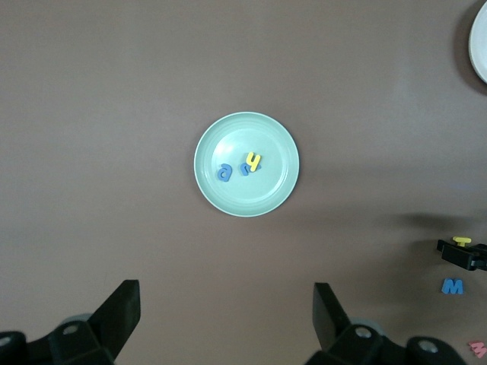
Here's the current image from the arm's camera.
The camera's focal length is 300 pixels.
The estimated width of the round mint-green plastic plate at (254, 194) is 0.198m.
